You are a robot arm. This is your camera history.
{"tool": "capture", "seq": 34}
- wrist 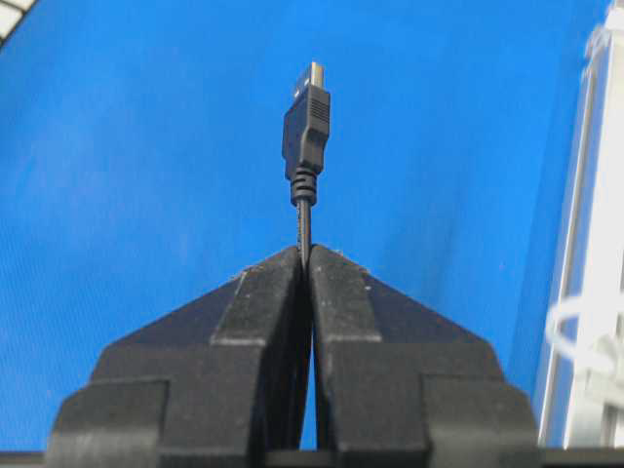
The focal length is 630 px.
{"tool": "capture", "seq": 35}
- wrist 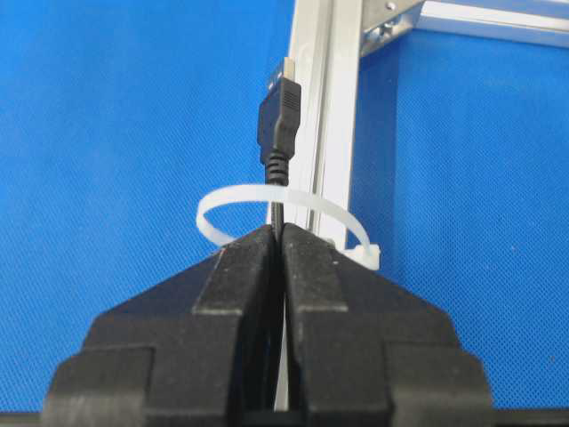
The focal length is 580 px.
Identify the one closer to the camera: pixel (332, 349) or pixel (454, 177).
pixel (332, 349)
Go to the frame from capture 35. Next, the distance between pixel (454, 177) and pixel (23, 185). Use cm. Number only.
17.6
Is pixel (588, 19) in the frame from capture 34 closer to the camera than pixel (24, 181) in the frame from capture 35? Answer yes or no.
no
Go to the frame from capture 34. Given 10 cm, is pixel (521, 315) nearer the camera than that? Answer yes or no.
no
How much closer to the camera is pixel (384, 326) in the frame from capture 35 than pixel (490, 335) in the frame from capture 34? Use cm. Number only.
13.0
